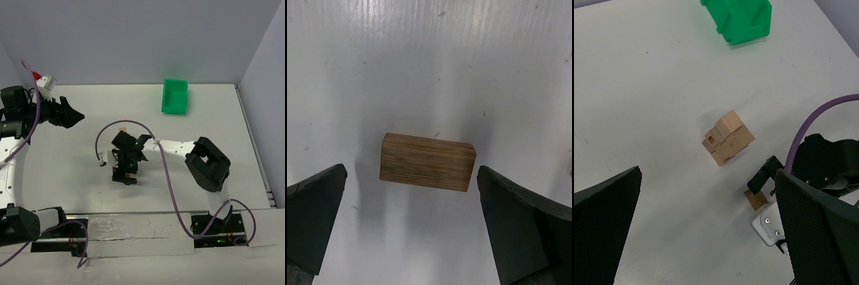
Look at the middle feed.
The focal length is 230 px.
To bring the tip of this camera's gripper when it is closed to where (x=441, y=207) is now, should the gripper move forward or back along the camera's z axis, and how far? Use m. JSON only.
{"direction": "forward", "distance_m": 0.031}

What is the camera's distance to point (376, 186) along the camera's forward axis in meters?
0.173

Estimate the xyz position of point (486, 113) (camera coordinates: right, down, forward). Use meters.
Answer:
(0.036, -0.018, 0.150)

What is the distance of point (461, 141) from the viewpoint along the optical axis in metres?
0.158

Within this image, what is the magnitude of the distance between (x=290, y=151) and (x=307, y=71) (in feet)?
0.200

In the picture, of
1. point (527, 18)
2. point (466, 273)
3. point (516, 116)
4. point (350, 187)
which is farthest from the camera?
point (466, 273)

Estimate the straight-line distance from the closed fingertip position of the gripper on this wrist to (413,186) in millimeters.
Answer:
28

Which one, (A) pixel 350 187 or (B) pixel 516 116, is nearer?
(B) pixel 516 116

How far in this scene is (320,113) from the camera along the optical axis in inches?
5.96

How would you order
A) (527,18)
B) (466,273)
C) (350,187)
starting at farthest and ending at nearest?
(466,273) → (350,187) → (527,18)

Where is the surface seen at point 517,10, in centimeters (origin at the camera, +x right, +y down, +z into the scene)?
(4.8, -7.1, 12.7)

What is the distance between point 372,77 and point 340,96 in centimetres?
2.5

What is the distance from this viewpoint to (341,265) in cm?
20.8

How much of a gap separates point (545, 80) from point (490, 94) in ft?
0.108

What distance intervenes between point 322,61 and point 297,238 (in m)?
0.101

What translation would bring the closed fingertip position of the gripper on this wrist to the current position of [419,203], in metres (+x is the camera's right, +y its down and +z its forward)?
(0.005, 0.029, 0.030)

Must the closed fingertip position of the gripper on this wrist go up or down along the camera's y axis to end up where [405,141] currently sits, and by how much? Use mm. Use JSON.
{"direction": "up", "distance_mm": 18}

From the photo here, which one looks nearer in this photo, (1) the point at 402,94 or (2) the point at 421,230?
(1) the point at 402,94

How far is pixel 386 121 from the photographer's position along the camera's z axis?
15.3 centimetres

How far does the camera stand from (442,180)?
154 millimetres

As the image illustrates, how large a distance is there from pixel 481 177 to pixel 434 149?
1.29 inches

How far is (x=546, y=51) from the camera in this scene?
0.135 metres

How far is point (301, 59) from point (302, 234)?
0.335ft

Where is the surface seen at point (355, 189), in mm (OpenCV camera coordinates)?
(-56, 35, 175)

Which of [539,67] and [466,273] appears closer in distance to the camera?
[539,67]

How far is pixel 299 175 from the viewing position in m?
0.171

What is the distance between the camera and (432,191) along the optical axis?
174mm
